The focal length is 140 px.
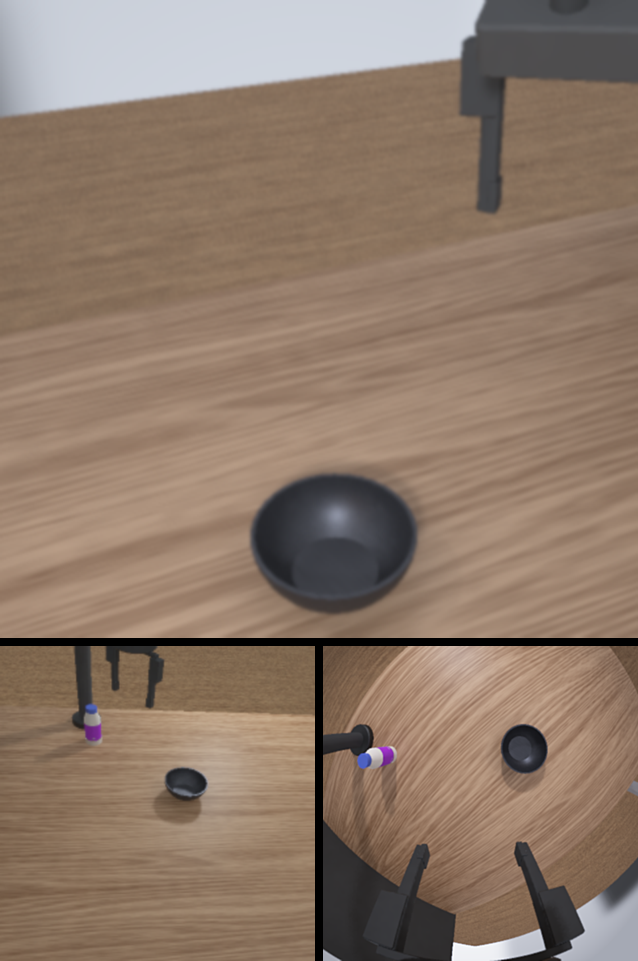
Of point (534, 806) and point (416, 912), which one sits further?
point (416, 912)

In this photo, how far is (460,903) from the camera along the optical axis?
1.863 feet

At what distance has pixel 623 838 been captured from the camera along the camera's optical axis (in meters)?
1.58

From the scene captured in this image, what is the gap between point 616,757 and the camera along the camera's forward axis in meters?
0.32

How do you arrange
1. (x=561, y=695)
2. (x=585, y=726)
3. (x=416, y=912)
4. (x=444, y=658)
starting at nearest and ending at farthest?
(x=444, y=658) → (x=561, y=695) → (x=585, y=726) → (x=416, y=912)

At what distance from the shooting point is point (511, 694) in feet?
0.86

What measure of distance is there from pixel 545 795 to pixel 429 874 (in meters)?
0.48

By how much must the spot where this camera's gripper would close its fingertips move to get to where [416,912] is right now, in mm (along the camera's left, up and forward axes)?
(275, -465, 357)

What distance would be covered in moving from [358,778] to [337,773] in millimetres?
110

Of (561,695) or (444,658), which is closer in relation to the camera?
(444,658)

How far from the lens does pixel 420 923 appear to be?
1.467ft

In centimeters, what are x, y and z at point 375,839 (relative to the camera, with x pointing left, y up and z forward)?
(37.4, -12.9, 40.5)

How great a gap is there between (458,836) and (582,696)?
1.812 feet

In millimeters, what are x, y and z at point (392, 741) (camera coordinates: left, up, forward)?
(219, 157, 290)

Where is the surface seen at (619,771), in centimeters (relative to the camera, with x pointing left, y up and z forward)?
(-51.2, 11.3, 34.4)

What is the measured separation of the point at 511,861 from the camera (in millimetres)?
458

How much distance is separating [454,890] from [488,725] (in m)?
0.60

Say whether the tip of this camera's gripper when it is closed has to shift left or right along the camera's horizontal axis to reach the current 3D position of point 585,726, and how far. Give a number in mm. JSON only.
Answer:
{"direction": "right", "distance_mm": 310}

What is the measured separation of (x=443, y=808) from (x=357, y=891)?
1.661 ft

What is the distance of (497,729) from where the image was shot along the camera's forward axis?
0.977ft

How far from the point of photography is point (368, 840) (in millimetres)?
407

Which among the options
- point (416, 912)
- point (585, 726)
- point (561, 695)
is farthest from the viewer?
point (416, 912)

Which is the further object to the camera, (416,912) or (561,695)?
(416,912)

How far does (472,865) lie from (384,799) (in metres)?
0.35

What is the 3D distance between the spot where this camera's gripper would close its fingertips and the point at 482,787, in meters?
0.24

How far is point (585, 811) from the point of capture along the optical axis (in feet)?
1.30

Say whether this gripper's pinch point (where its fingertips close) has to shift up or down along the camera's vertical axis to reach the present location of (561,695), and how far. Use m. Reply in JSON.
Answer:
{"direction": "up", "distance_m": 0.319}
